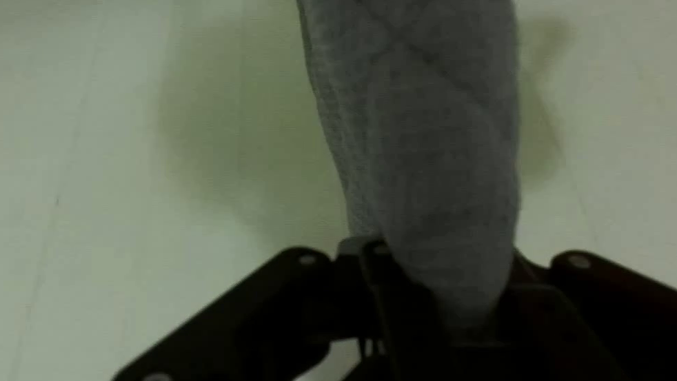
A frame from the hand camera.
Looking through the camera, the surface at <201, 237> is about 40 centimetres away.
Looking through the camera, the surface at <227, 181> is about 43 centimetres away.
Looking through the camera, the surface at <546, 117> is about 42 centimetres away.
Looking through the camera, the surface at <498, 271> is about 11 centimetres away.
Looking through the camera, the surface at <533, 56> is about 45 centimetres away.
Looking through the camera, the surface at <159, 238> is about 41 centimetres away.
